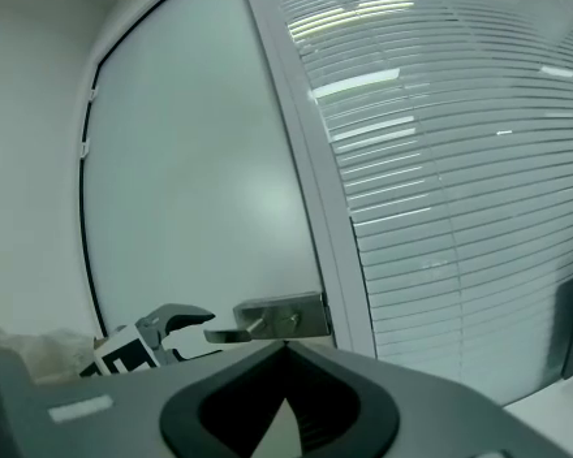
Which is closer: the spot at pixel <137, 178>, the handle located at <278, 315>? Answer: the handle located at <278, 315>
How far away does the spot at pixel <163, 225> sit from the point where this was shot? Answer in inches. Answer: 16.4 inches
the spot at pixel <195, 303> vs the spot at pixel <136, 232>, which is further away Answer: the spot at pixel <136, 232>
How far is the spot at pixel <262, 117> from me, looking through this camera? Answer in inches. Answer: 13.4 inches
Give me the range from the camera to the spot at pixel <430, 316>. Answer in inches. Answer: 9.6 inches
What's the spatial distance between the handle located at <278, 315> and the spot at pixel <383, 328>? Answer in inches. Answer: 6.8 inches
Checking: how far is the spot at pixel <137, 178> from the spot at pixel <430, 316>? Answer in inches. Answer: 28.1 inches
